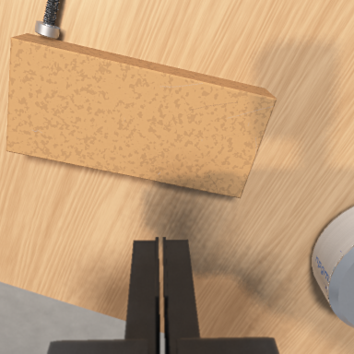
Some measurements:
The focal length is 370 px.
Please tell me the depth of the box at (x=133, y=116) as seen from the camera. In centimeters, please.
18 centimeters
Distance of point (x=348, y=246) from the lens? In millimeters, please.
208 millimeters
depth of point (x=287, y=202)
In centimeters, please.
23 centimeters
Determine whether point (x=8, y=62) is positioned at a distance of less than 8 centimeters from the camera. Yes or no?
no
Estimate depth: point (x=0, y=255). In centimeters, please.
24 centimeters
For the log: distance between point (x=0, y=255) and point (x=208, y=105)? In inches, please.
7 inches
